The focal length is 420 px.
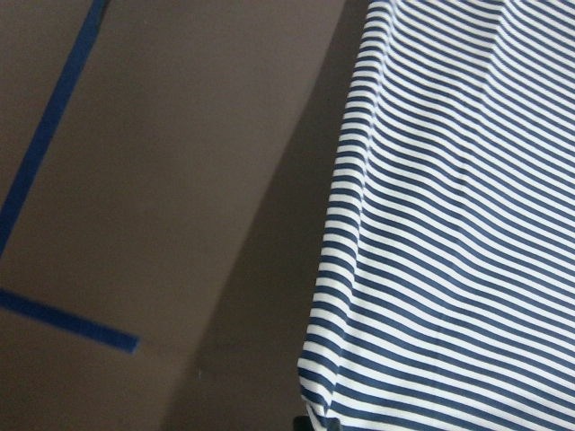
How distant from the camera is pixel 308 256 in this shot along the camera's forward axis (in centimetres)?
24.7

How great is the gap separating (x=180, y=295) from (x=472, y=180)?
18.4 cm

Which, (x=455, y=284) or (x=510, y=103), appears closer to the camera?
(x=455, y=284)

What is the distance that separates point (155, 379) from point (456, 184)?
0.207m

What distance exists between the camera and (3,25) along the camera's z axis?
23.7cm

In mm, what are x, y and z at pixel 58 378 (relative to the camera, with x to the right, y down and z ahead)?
(-127, 89, 231)

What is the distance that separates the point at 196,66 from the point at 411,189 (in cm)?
14.2

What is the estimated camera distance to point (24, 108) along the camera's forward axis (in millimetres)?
235

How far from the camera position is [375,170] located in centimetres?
24.0

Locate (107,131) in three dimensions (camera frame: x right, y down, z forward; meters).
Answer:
(-0.103, -0.049, 0.239)

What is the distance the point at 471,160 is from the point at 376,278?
0.312 feet

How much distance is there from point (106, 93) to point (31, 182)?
0.065 metres

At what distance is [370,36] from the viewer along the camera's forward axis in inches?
9.83

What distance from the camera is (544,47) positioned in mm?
276

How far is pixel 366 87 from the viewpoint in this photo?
24.0 cm

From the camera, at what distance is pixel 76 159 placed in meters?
0.237

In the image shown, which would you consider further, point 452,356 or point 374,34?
point 374,34

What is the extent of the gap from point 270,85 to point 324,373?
0.159 m

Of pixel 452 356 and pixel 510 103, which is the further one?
pixel 510 103

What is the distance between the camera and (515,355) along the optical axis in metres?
0.235

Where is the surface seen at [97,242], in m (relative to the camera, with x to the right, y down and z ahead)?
(-0.108, 0.014, 0.237)
